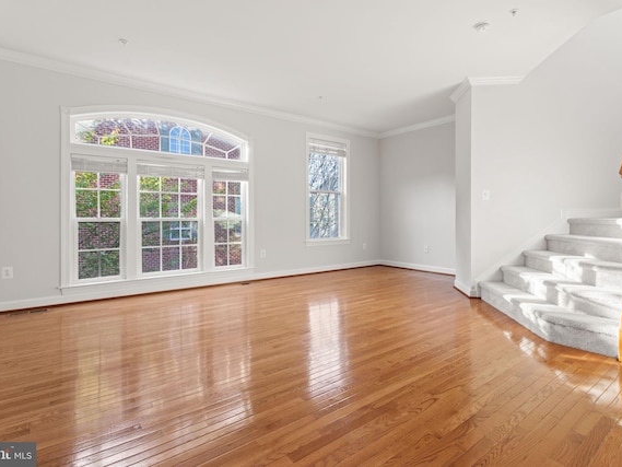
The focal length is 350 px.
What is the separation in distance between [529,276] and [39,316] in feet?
16.2

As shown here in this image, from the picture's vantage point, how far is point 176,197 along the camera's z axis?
4.73 m

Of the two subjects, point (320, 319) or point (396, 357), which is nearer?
point (396, 357)

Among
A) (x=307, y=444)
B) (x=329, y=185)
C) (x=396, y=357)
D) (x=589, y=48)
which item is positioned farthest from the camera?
(x=329, y=185)

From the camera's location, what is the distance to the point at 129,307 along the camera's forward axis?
378 centimetres

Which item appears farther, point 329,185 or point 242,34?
point 329,185

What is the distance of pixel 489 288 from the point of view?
3.91 metres

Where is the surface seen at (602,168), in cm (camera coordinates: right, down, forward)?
(355, -79, 424)

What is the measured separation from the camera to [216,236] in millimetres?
5083

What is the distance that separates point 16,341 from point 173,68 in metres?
3.08

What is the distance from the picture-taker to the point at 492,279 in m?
4.25

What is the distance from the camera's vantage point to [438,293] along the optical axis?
14.6 feet

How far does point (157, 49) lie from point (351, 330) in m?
3.34

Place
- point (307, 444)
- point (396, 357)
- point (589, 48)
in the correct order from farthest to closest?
point (589, 48) → point (396, 357) → point (307, 444)

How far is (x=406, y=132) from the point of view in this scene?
6565 millimetres

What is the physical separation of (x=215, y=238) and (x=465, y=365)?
377 centimetres

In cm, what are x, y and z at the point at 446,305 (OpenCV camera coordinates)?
(150, 80, 385)

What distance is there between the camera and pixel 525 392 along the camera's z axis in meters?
1.92

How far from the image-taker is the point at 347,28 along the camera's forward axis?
314 cm

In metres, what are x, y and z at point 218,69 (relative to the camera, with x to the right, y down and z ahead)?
(-1.07, -1.88, 3.99)

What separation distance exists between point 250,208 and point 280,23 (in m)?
2.76

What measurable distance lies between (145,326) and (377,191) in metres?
5.18

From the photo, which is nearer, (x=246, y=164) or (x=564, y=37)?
(x=564, y=37)
